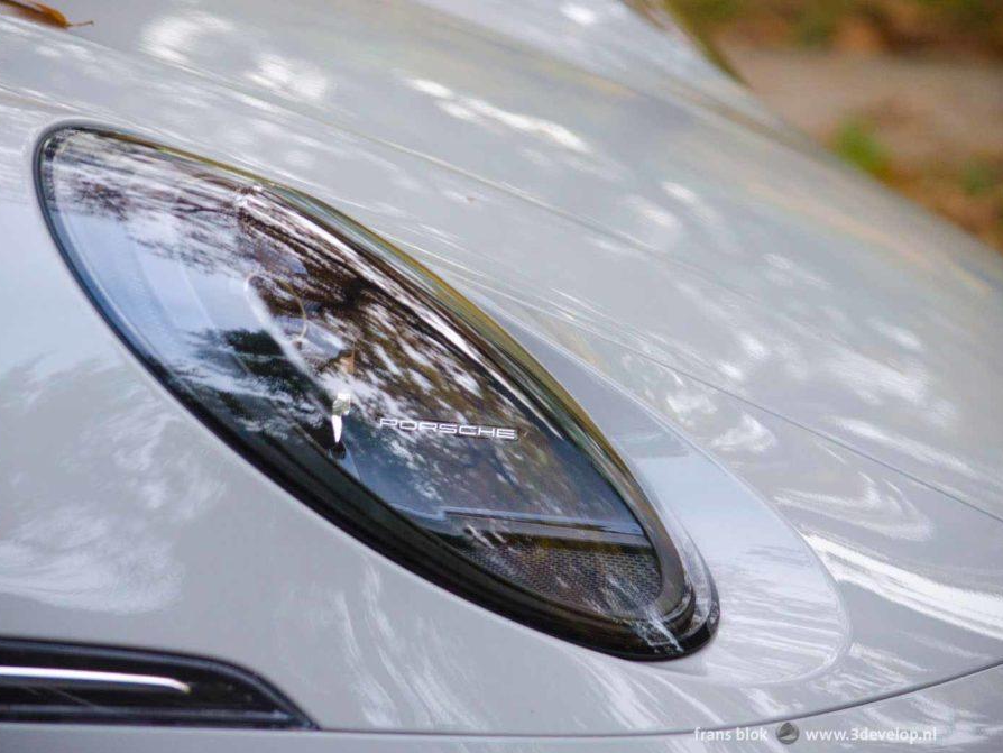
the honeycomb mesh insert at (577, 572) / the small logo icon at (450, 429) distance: 10.3 centimetres
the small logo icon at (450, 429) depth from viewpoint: 88.1 centimetres
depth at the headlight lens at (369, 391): 87.5 centimetres
